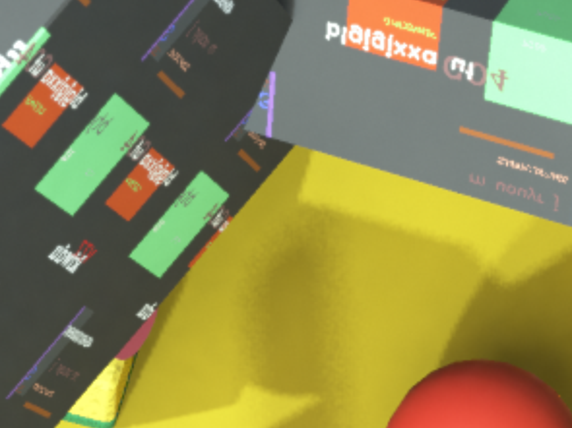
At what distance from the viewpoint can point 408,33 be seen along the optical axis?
0.807m

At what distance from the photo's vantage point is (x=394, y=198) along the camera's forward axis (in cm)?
104.8

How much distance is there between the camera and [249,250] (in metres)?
1.035

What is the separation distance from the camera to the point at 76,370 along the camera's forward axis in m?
0.870

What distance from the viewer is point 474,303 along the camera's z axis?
3.382 feet
